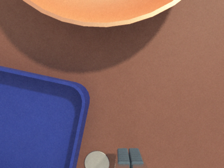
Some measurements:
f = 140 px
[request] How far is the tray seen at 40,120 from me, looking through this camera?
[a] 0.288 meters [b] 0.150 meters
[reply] [b] 0.150 meters
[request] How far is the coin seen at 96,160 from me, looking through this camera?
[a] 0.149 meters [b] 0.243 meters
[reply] [a] 0.149 meters
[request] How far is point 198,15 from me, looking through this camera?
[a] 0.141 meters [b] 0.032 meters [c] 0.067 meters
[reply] [a] 0.141 meters
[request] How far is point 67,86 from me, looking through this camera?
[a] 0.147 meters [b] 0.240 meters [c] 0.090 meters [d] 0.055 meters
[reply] [a] 0.147 meters
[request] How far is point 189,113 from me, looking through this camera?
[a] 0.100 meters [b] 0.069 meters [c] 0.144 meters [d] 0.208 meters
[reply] [c] 0.144 meters
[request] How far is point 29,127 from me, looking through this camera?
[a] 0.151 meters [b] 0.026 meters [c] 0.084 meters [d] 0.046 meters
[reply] [a] 0.151 meters
